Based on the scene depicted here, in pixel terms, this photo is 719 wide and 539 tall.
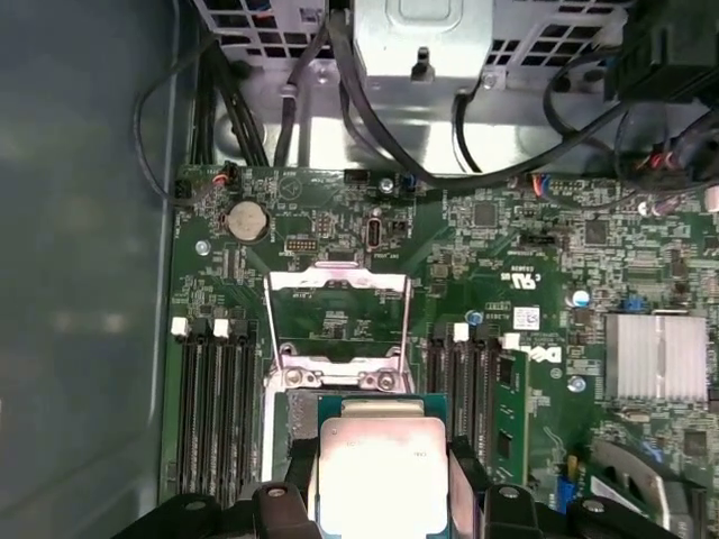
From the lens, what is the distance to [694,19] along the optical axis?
15.8 cm

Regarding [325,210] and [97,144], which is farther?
[325,210]

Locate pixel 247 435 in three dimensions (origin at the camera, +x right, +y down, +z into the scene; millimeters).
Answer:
(-55, 82, 225)

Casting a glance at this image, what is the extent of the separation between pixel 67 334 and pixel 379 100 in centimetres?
19.0

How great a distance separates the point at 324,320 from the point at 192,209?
0.297 feet

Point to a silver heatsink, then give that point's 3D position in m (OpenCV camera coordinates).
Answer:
(657, 357), at (0.147, 0.041, 0.215)

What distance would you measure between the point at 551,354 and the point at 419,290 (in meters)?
0.075

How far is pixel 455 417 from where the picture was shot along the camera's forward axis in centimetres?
22.2

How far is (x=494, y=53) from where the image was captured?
230 mm

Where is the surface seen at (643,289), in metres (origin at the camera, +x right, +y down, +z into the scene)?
(0.148, 0.008, 0.229)

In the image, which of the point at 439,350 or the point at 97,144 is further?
the point at 439,350

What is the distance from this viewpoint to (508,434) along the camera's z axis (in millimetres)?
205

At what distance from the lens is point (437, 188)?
223 mm

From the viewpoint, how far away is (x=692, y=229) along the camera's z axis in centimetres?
23.0

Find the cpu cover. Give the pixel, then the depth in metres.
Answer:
[306, 279], 0.228 metres

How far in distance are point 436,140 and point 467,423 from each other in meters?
0.152

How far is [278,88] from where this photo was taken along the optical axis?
254 millimetres

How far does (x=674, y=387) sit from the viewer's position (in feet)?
0.704
